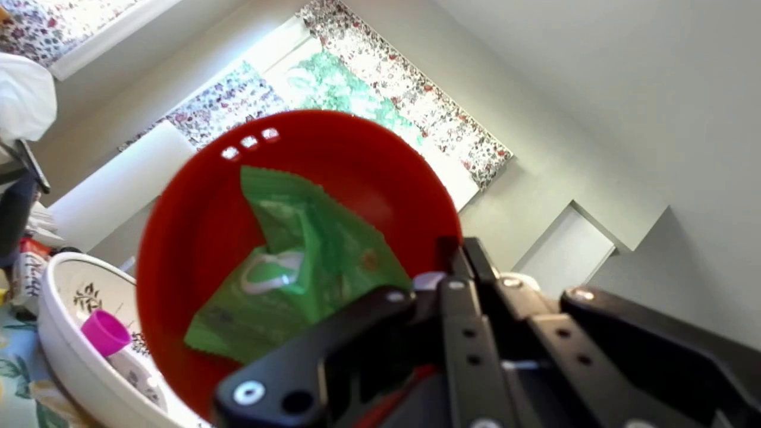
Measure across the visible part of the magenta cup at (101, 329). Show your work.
Physical size ~ 5.3 cm
Edge pixels: (89, 317), (120, 348)
Apparent size = sqrt((120 - 89)**2 + (348 - 317)**2) = 44 px
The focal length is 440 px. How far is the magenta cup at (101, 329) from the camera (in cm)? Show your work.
Depth = focal length * physical size / apparent size = 440 * 5.3 / 44 = 53.0 cm
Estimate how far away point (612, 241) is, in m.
2.202
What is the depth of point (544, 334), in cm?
9.6
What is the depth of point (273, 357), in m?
0.096
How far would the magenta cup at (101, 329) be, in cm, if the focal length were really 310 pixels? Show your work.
Depth = focal length * physical size / apparent size = 310 * 5.3 / 44 = 37.3 cm
